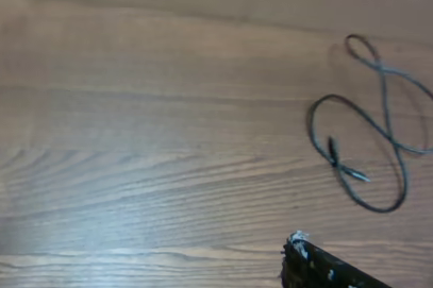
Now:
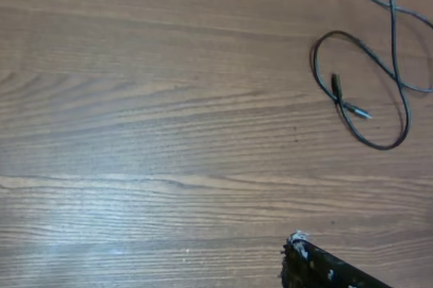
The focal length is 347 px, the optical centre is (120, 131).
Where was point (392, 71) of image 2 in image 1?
[386, 132]
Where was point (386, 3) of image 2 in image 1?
[376, 66]
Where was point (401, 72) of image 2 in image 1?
[395, 132]
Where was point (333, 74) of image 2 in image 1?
[330, 137]
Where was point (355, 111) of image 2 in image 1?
[353, 173]
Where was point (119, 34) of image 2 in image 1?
[123, 107]
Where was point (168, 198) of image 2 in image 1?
[173, 271]
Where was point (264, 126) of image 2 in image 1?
[265, 194]
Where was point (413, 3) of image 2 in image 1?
[402, 63]
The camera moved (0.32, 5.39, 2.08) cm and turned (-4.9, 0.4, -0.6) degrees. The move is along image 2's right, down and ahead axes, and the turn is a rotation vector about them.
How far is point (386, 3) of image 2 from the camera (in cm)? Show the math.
Same point in image 1: (376, 66)
Lens distortion: too large to triangulate
Depth by eye ≈ 60.3 cm
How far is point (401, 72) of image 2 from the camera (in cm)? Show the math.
Same point in image 1: (395, 132)
Lens distortion: too large to triangulate
Depth by eye ≈ 55.8 cm
